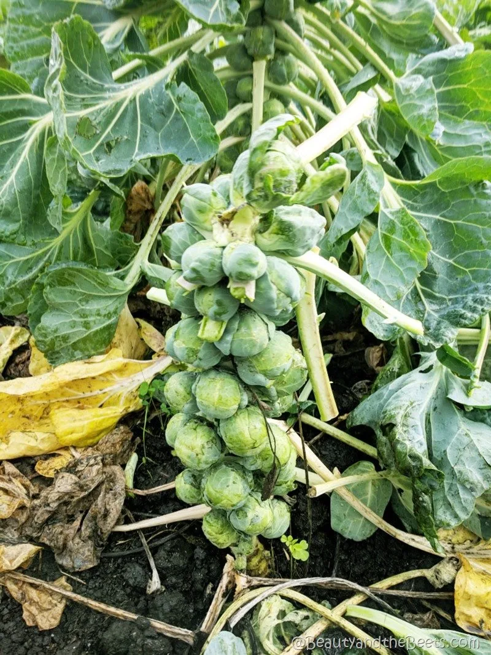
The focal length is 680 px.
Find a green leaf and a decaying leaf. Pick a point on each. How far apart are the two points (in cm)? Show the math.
Green leaf: pixel (119, 108), depth ≈ 58.6 cm
Decaying leaf: pixel (78, 512), depth ≈ 59.2 cm
Difference in the image plane ≈ 35.4 cm
Depth difference = 59.2 - 58.6 = 0.6 cm
Straight-line distance = √(difference in the image plane² + depth difference²) = √(35.4² + 0.6²) = 35.4 cm
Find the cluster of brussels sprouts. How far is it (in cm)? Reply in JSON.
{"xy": [240, 337], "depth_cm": 40.6}
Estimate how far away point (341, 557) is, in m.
0.596
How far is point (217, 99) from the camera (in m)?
0.611
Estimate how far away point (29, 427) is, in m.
0.643
